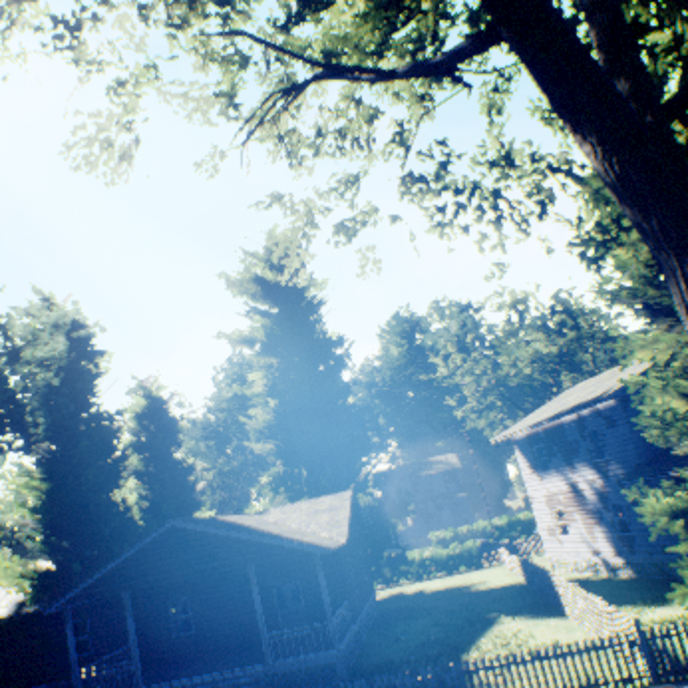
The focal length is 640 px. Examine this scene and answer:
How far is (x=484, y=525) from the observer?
6291 centimetres

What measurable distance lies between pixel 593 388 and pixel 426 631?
14.9 m

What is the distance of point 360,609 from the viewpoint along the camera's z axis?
29.2 meters

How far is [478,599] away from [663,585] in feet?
29.8

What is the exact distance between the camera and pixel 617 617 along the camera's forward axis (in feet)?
55.9

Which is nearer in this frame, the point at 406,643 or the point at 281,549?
the point at 281,549

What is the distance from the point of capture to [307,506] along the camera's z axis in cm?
3194

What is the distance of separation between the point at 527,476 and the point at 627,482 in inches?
401

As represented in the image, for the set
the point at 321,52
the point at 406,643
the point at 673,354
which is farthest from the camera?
the point at 406,643

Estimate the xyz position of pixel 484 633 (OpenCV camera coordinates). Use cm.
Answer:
(533, 1133, 2464)

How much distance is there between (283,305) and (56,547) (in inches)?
836

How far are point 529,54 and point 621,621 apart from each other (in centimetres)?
1635

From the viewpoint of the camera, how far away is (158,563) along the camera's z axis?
23075 mm

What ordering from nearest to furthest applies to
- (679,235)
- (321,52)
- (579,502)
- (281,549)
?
(679,235) → (321,52) → (281,549) → (579,502)

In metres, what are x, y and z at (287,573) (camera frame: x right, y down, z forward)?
(-2.59, 10.18, 27.25)

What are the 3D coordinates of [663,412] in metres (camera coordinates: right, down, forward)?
(8.42, 1.93, 17.75)

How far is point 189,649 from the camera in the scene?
26926 mm

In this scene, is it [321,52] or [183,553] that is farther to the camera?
[183,553]

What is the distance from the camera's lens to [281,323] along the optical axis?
42086mm

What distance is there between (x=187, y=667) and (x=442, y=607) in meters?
13.7

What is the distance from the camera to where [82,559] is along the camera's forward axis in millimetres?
30815

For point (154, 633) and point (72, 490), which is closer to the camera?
point (154, 633)

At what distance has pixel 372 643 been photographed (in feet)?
88.7
